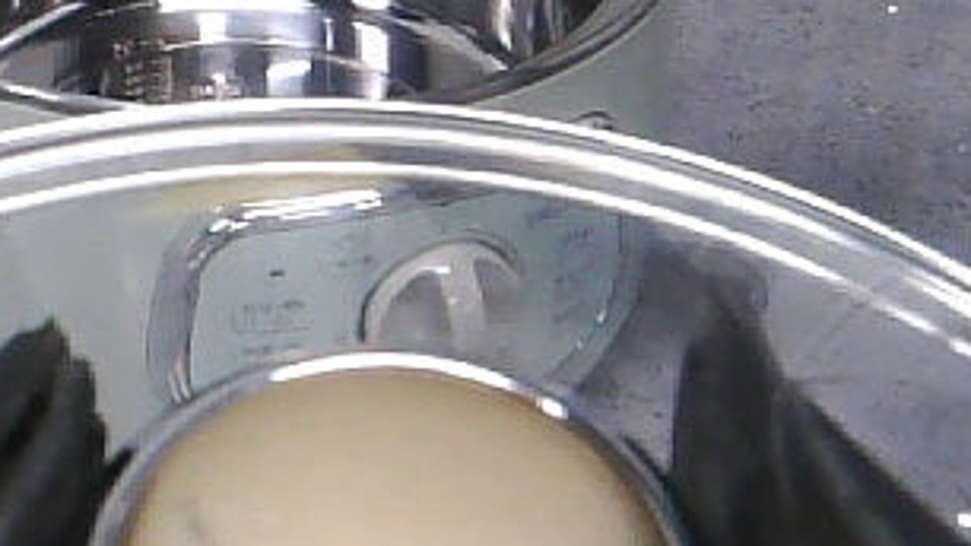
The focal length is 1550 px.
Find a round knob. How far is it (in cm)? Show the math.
Location: (449, 296)
Endpoints: (369, 296), (521, 296)
Apparent size = 521 - 369 = 152 px
Real size ~ 3.5 cm
Depth = focal length * real size / apparent size = 1550 * 3.5 / 152 = 35.7 cm
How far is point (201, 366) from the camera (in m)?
0.338
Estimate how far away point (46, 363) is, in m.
0.106
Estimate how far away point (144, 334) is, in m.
0.331
